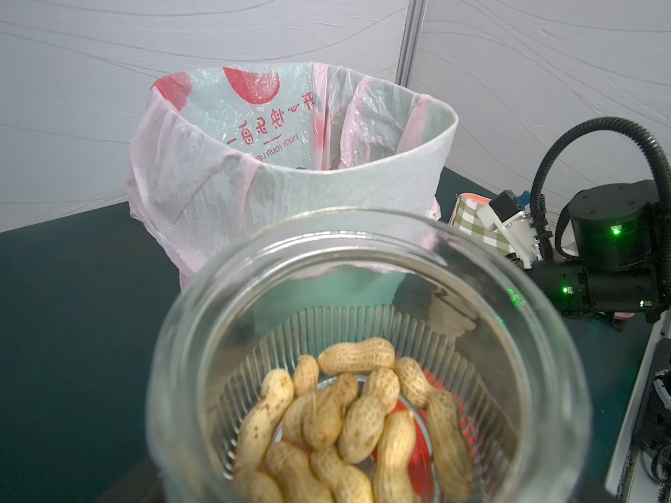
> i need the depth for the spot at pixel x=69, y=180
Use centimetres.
47.1cm.
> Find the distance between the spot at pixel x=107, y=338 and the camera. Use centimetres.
35.3cm.
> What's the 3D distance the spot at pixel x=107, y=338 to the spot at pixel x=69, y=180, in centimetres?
27.9cm.
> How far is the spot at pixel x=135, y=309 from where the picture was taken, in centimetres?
38.1cm.
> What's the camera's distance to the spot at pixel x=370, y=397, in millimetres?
86mm.
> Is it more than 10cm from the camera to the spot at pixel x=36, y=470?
Yes.
